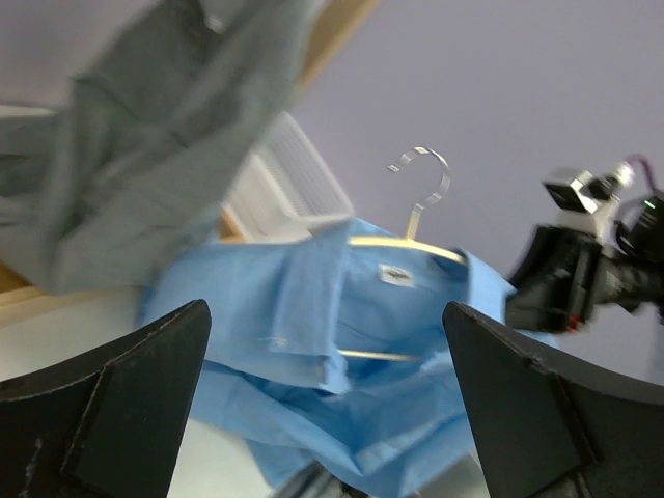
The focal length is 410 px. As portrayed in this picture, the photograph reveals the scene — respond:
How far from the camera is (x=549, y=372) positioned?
0.08 m

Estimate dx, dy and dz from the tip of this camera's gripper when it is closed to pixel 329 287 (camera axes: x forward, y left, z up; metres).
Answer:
(0.168, 0.001, -0.008)

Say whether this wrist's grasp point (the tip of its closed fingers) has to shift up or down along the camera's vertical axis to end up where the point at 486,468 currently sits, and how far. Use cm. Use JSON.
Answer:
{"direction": "down", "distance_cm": 3.9}

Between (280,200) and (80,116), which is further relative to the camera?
(280,200)

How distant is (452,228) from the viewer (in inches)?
35.02

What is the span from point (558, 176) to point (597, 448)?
1.305 ft

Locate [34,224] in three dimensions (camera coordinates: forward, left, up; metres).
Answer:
(0.449, 0.336, 0.032)

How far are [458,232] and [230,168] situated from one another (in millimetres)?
622

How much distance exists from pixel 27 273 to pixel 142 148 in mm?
191

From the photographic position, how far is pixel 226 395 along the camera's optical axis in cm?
48.9

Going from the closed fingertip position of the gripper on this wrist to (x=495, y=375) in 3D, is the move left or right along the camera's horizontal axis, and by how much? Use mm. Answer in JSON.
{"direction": "right", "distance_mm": 43}

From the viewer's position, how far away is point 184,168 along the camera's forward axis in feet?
1.30

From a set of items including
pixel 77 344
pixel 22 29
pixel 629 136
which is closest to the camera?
pixel 77 344

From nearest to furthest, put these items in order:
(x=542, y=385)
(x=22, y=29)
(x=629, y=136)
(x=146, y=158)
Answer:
(x=542, y=385), (x=146, y=158), (x=22, y=29), (x=629, y=136)

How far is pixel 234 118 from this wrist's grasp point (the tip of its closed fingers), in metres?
0.28

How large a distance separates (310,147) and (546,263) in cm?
72.0

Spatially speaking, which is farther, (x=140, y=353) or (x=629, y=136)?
(x=629, y=136)

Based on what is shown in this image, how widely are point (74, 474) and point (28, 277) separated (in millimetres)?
482

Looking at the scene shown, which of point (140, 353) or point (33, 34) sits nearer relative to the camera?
point (140, 353)

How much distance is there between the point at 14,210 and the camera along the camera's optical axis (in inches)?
17.84

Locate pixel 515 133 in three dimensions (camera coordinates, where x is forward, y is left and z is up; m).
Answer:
(0.788, -0.356, 0.234)

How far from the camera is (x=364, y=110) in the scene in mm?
938

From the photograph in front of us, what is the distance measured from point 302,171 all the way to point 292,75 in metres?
0.68

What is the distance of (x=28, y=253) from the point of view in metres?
0.45

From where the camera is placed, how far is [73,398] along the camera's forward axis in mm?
70

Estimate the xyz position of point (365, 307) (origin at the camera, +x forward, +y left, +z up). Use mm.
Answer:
(436, -35, -59)

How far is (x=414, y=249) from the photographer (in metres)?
0.38
